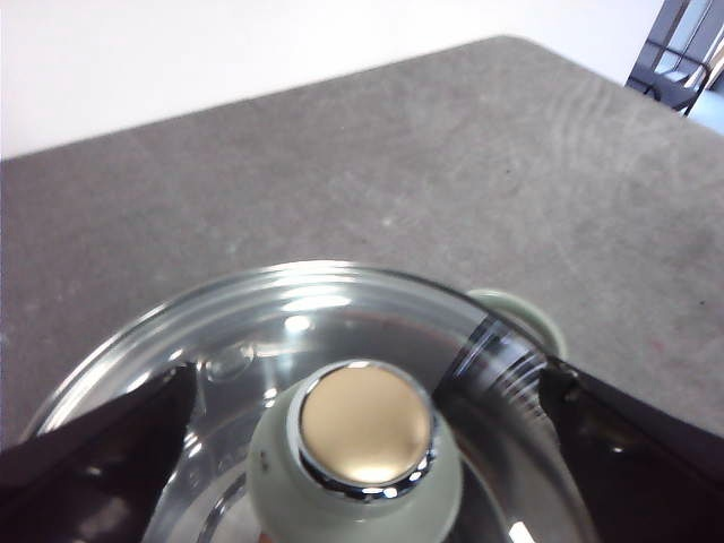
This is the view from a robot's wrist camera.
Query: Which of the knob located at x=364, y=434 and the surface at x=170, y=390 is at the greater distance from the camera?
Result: The knob located at x=364, y=434.
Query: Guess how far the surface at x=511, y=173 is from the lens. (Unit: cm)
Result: About 60.3cm.
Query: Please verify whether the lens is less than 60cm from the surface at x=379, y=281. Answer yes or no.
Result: Yes.
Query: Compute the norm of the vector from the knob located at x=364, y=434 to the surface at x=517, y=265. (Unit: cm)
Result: About 37.7cm.
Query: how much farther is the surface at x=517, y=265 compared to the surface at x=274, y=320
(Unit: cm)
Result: About 23.5cm.
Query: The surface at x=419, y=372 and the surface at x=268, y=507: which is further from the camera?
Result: The surface at x=419, y=372.
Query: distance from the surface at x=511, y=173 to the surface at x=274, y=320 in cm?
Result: About 42.9cm.
